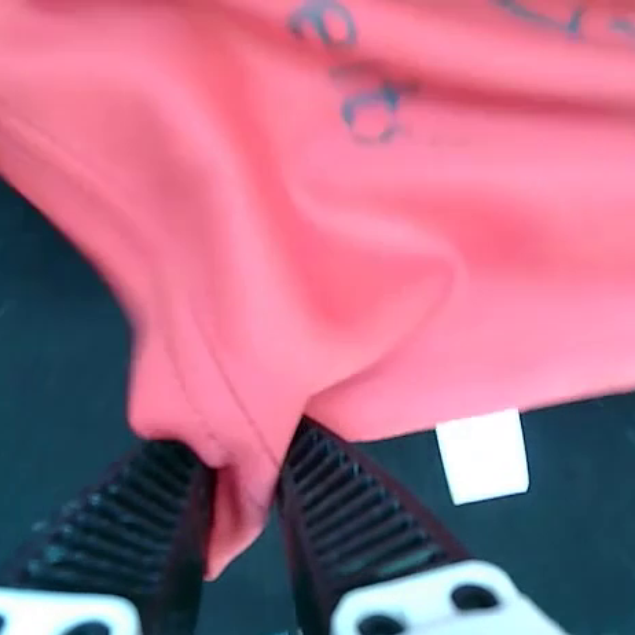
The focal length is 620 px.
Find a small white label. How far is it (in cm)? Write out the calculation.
Pixel: (483, 457)
Edges: (443, 465), (525, 450)
Apparent size = sqrt((525 - 443)**2 + (465 - 450)**2) = 83 px
Actual size ~ 2.4 cm
Depth = focal length * actual size / apparent size = 620 * 2.4 / 83 = 17.9 cm
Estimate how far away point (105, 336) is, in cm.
17.1
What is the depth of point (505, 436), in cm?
18.1
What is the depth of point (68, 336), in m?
0.171
